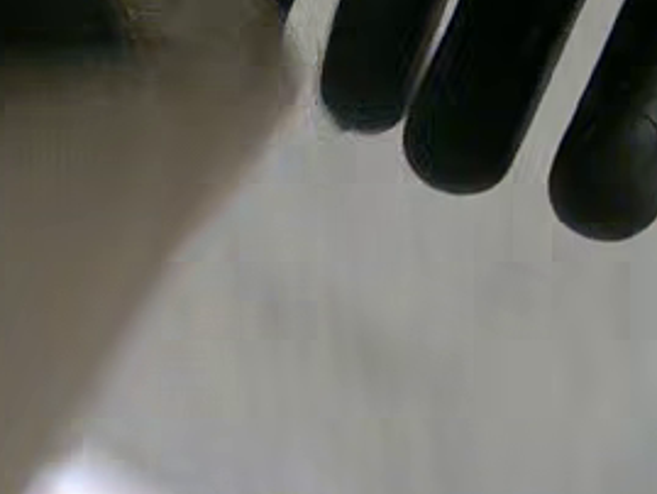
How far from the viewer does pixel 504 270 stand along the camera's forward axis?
60.9 centimetres

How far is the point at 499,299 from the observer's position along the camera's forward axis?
0.611 meters

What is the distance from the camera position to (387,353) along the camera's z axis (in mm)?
614

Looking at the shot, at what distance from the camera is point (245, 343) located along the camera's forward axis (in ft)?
2.007

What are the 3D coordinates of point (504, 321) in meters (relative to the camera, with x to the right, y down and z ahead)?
(0.111, 0.047, 0.613)

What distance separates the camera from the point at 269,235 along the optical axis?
1.986ft

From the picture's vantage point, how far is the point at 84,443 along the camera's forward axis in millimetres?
617

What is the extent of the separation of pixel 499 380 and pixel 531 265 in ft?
0.248

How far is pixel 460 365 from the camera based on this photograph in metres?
0.615

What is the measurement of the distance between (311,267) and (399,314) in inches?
2.47

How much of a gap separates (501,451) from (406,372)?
0.261ft

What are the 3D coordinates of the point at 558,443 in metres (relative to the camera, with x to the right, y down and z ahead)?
(0.146, 0.125, 0.621)

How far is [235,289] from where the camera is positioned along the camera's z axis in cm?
60.8

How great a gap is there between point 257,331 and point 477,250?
14.7 cm

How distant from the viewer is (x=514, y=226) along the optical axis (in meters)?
0.607

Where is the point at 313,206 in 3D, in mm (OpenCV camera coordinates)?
(-9, -26, 604)
